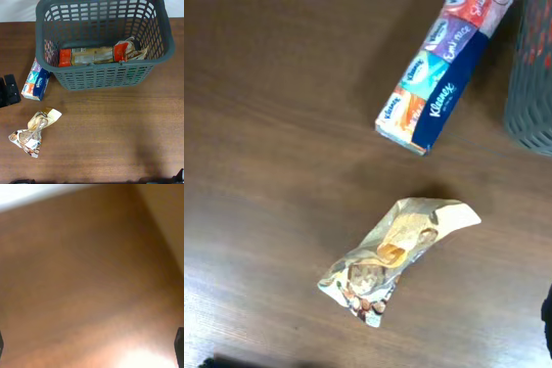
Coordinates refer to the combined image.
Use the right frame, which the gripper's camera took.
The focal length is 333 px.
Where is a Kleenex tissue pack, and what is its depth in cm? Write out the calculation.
Location: (443, 66)
Edge pixels: (418, 51), (469, 80)
Size in pixels = √((469 − 418)² + (80 − 51)²) = 59 px
Actual size ≈ 6.9 cm
Depth = focal length × actual size ÷ size in pixels = 333 × 6.9 ÷ 59 = 38.9 cm
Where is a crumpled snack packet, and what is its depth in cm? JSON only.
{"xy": [392, 255], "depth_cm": 36.8}
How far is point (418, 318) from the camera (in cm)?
43.3
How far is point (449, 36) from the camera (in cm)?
39.2
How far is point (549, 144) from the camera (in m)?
0.339
